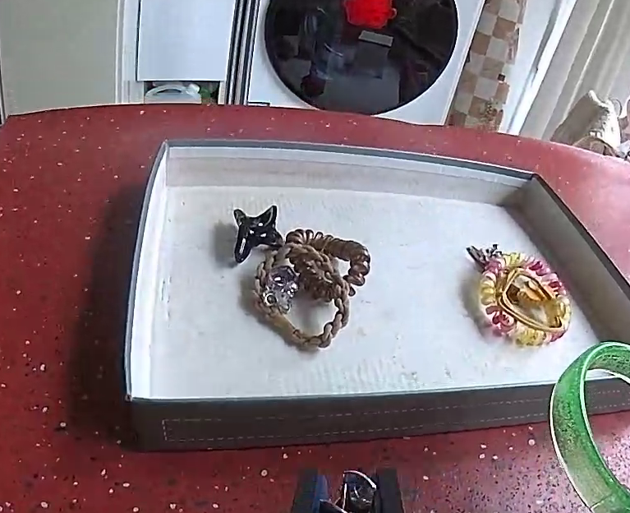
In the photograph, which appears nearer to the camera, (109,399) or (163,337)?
(109,399)

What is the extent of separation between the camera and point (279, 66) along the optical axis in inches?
48.88

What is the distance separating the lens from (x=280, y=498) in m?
0.18

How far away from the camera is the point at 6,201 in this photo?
1.049 feet

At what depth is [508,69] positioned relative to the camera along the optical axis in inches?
54.60

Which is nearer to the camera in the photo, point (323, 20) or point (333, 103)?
point (323, 20)

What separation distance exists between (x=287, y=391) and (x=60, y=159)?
282 mm

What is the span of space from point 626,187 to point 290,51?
924mm

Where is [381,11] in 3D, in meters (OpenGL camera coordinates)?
(0.155, 0.633, -1.181)

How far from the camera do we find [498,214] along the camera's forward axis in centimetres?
38.7

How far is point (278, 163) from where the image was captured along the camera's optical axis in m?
0.35

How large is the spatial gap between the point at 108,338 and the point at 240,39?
932 millimetres

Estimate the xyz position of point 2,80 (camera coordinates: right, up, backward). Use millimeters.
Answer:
(-628, 386, -845)

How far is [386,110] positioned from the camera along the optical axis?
4.484ft

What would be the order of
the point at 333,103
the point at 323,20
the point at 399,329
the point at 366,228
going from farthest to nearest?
the point at 333,103, the point at 323,20, the point at 366,228, the point at 399,329

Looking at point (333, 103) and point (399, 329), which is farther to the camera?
point (333, 103)

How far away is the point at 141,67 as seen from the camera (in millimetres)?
1208

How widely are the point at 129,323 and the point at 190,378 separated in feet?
0.14

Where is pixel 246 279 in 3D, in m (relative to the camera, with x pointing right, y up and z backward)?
(-0.038, -0.012, -0.278)

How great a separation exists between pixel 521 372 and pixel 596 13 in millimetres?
1242

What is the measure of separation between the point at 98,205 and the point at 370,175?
0.19 meters

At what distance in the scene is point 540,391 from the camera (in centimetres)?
20.7

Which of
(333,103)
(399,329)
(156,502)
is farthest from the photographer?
(333,103)
